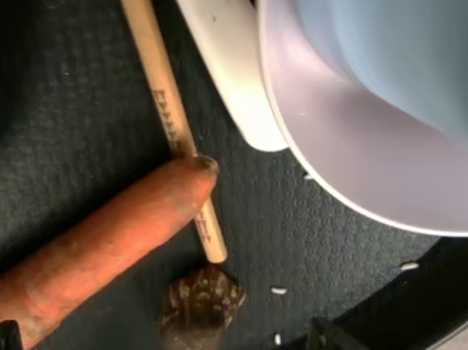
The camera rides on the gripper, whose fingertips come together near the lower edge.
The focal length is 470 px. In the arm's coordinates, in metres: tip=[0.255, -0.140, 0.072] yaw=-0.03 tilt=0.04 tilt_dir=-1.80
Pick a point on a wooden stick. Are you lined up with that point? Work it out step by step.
Wooden stick: at (185, 149)
Going straight down, the gripper lands at: (167, 200)
Error right in the image ≈ 0.005 m
Error up in the image ≈ 0.009 m
Image right, in the arm's axes = (cos(yaw), sin(yaw)) = (cos(-0.03), sin(-0.03)) = (1.000, -0.030)
Image up, in the arm's axes = (-sin(yaw), cos(yaw)) = (0.030, 1.000)
Move = error right * image right + error up * image up = 0.005 * (1.000, -0.030) + 0.009 * (0.030, 1.000) = (0.005, 0.009) m
Target = tip + move = (0.255, -0.140) + (0.005, 0.009) = (0.260, -0.131) m
Distance to move = sqrt(0.005^2 + 0.009^2) = 0.010 m
Lined up (within 0.02 m)? 0.010 < 0.02, so yes
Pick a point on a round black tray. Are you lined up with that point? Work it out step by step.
Round black tray: at (73, 130)
Going straight down, the gripper lands at: (167, 200)
Error right in the image ≈ -0.032 m
Error up in the image ≈ 0.014 m
Image right, in the arm's axes = (cos(yaw), sin(yaw)) = (cos(-0.03), sin(-0.03)) = (1.000, -0.030)
Image up, in the arm's axes = (-sin(yaw), cos(yaw)) = (0.030, 1.000)
Move = error right * image right + error up * image up = -0.032 * (1.000, -0.030) + 0.014 * (0.030, 1.000) = (-0.032, 0.015) m
Target = tip + move = (0.255, -0.140) + (-0.032, 0.015) = (0.223, -0.125) m
Distance to move = sqrt((-0.032)^2 + 0.015^2) = 0.035 m
Lined up (within 0.02 m)? 0.035 >= 0.02, so no
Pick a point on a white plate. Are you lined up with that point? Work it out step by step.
White plate: at (420, 183)
Going straight down, the gripper lands at: (167, 200)
Error right in the image ≈ 0.068 m
Error up in the image ≈ 0.015 m
Image right, in the arm's axes = (cos(yaw), sin(yaw)) = (cos(-0.03), sin(-0.03)) = (1.000, -0.030)
Image up, in the arm's axes = (-sin(yaw), cos(yaw)) = (0.030, 1.000)
Move = error right * image right + error up * image up = 0.068 * (1.000, -0.030) + 0.015 * (0.030, 1.000) = (0.068, 0.013) m
Target = tip + move = (0.255, -0.140) + (0.068, 0.013) = (0.323, -0.127) m
Distance to move = sqrt(0.068^2 + 0.013^2) = 0.069 m
Lined up (within 0.02 m)? 0.069 >= 0.02, so no
